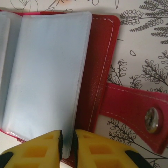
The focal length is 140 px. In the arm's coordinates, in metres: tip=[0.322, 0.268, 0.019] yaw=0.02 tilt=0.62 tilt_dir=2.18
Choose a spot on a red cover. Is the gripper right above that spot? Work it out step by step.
Red cover: pixel (100, 70)
Where the gripper would land: (68, 136)
Gap right in the picture ≈ 0.023 m
Gap up in the picture ≈ 0.044 m
Picture right, in the arm's axes = (cos(yaw), sin(yaw)) = (cos(0.02), sin(0.02)) = (1.000, 0.020)
Picture up, in the arm's axes = (-sin(yaw), cos(yaw)) = (-0.020, 1.000)
Move = gap right × picture right + gap up × picture up = 0.023 × (1.000, 0.020) + 0.044 × (-0.020, 1.000) = (0.022, 0.044) m
New position = tip + move = (0.322, 0.268) + (0.022, 0.044) = (0.344, 0.312) m
Length of the move = √(0.022² + 0.044²) = 0.049 m
Lined up (within 0.02 m)? 0.049 ≥ 0.02, so no
